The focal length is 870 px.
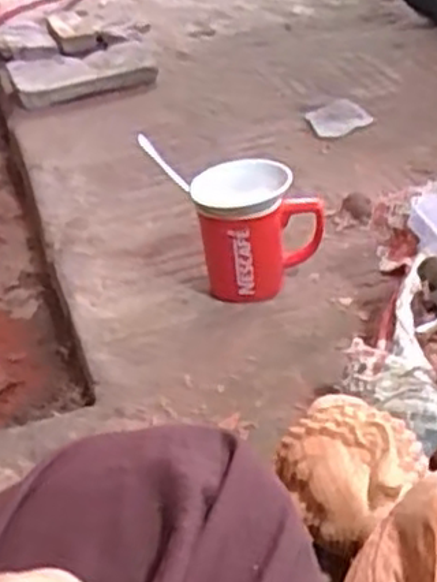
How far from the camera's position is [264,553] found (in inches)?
13.42

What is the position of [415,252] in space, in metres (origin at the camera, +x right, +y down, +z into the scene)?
(0.164, -0.032, 0.728)

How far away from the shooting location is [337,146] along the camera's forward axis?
1057 mm

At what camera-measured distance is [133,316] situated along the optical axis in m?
0.80

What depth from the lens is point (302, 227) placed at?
2.872 feet

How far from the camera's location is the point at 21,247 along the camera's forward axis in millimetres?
1025

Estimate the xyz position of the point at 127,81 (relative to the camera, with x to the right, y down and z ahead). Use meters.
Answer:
(-0.132, -0.304, 1.286)

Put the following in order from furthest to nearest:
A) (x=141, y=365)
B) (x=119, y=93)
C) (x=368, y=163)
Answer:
1. (x=119, y=93)
2. (x=368, y=163)
3. (x=141, y=365)

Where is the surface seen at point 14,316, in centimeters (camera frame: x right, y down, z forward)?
(-20.8, 2.6, 89.2)

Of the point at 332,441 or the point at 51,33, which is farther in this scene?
the point at 51,33

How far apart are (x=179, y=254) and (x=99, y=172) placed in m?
0.23

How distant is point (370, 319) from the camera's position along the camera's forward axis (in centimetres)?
75.4

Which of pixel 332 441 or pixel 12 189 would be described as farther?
pixel 12 189

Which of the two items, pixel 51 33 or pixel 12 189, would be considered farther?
pixel 51 33

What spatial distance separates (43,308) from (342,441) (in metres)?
0.54

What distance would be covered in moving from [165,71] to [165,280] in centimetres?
62.5

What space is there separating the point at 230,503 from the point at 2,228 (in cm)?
79.6

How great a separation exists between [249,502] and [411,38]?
1139mm

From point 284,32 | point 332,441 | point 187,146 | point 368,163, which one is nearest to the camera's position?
point 332,441

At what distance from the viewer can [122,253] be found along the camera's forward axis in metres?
0.90

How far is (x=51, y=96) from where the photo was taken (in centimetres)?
128.4

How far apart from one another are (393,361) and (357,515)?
0.21 metres

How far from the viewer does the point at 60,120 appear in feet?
3.97
